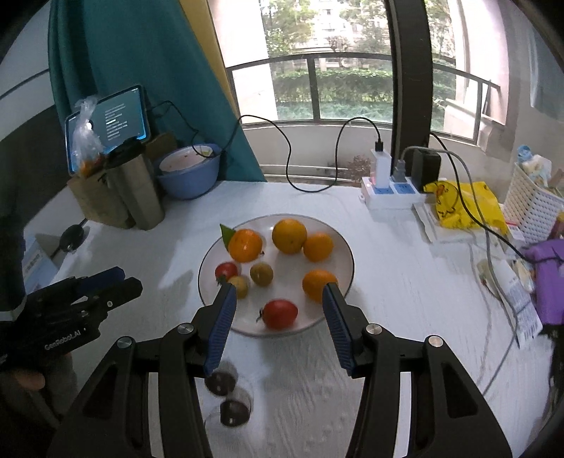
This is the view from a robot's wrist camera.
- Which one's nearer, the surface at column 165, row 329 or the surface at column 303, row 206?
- The surface at column 165, row 329.
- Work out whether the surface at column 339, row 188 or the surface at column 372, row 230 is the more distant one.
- The surface at column 339, row 188.
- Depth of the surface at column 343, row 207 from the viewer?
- 0.351 metres.
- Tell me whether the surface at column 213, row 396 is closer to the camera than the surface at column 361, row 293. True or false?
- True.
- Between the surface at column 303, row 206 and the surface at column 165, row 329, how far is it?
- 0.283 metres.
